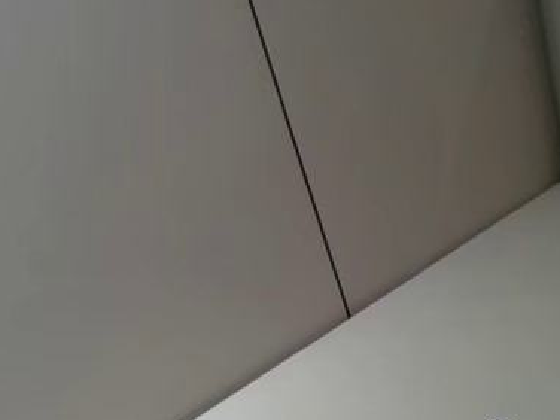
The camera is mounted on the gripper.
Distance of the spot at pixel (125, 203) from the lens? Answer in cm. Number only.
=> 49.3
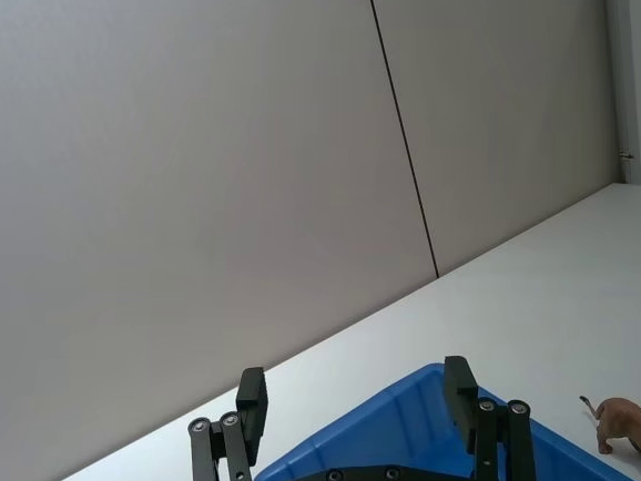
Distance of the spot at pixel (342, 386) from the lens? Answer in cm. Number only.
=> 47.6
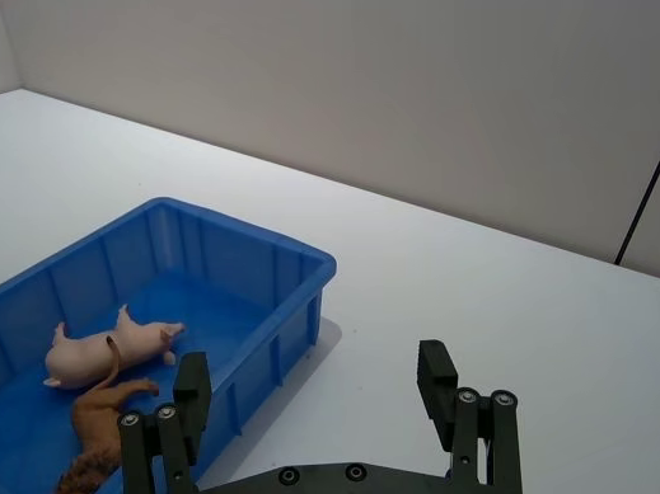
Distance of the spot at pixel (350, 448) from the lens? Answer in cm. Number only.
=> 31.8
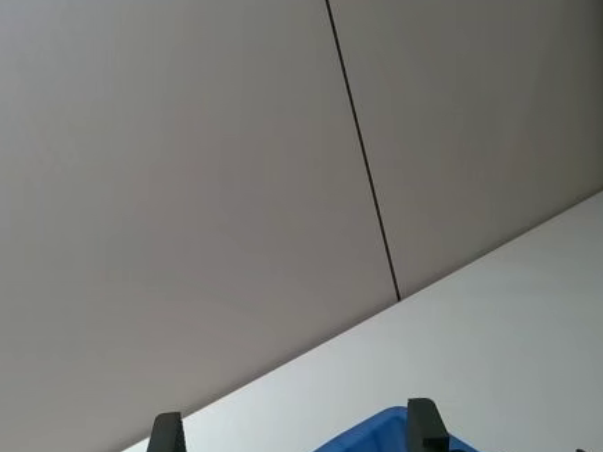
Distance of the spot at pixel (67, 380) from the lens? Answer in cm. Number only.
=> 46.7
